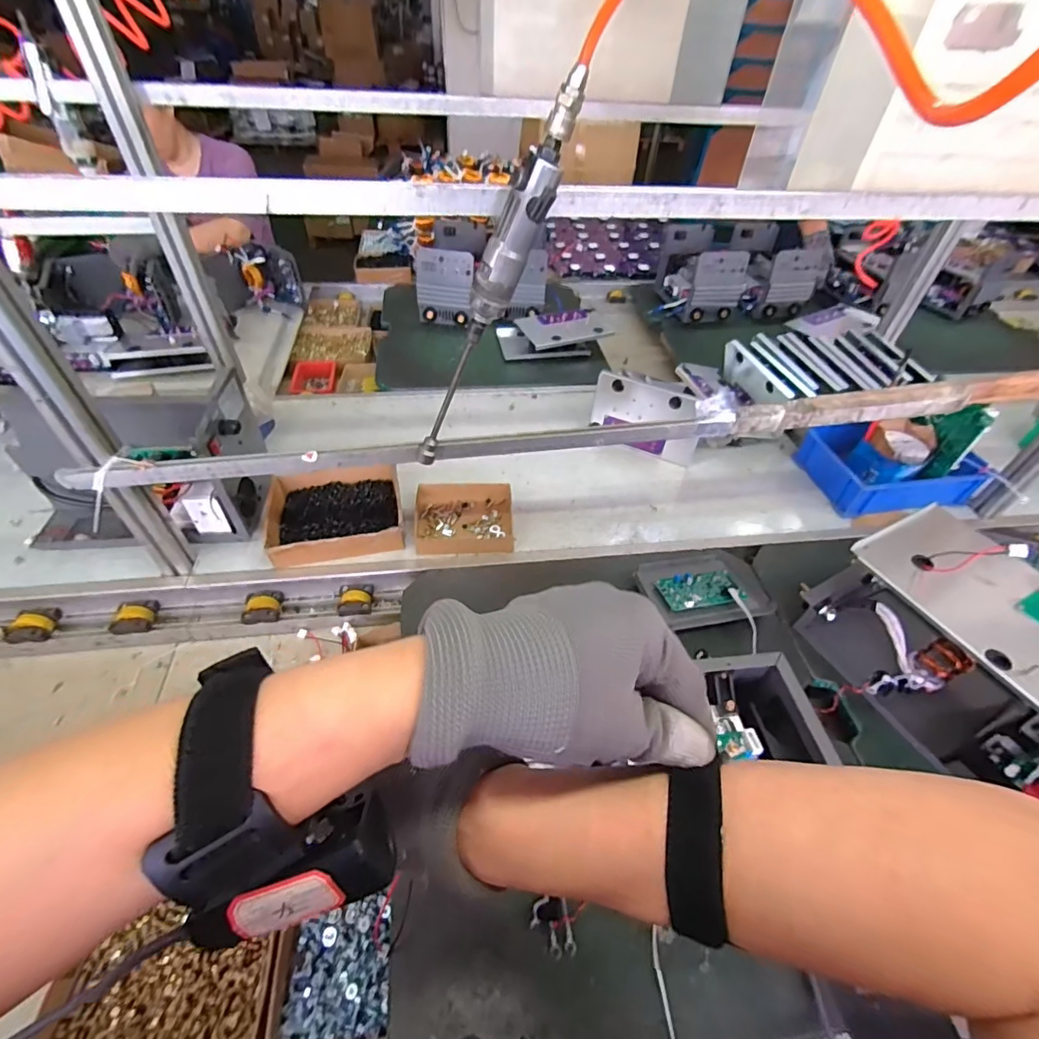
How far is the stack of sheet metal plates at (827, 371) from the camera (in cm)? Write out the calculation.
Edge pixels: (721, 378), (916, 362)
Actual size ≈ 46.5 cm
Apparent size = √((916 - 721)² + (378 - 362)²) = 196 px
Focal length ≈ 510 px
Distance from the camera = focal length · actual size / apparent size = 510 · 46.5 / 196 = 121.0 cm
